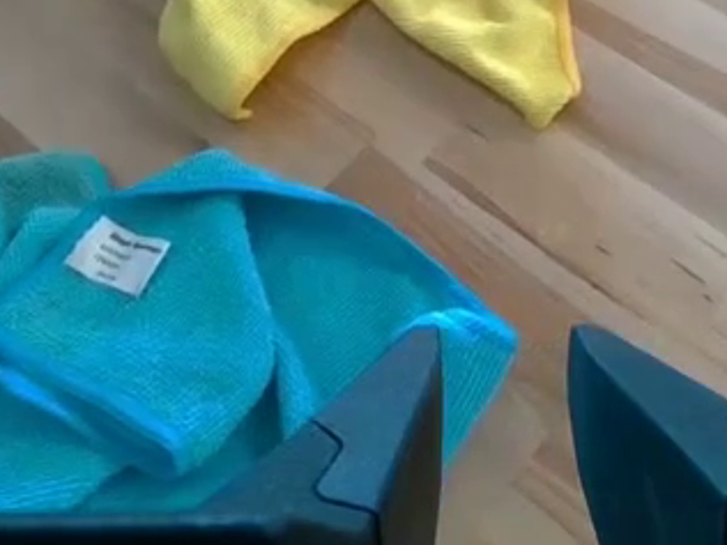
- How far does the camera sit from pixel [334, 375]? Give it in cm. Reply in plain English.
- In camera coordinates, pixel [334, 375] has a depth of 24.9 cm.
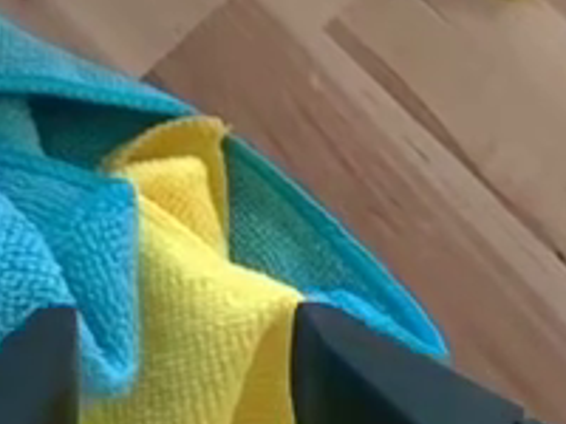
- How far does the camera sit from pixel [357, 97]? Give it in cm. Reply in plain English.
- In camera coordinates, pixel [357, 97] has a depth of 23.2 cm.
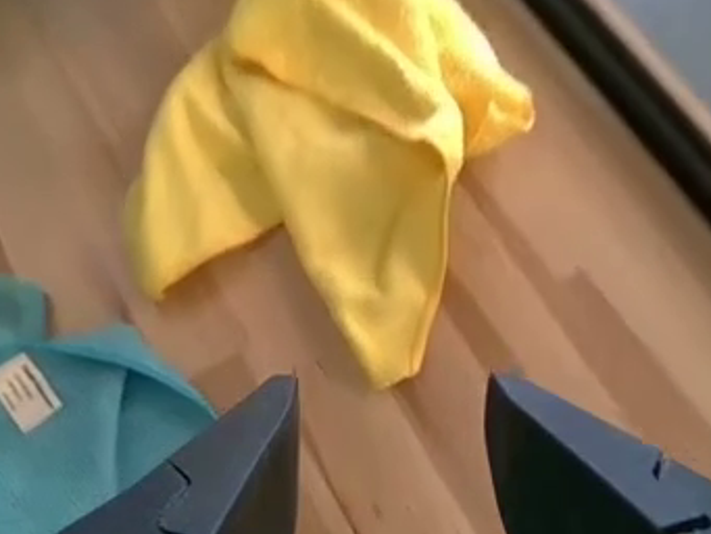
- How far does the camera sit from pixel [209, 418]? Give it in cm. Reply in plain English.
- In camera coordinates, pixel [209, 418] has a depth of 30.7 cm.
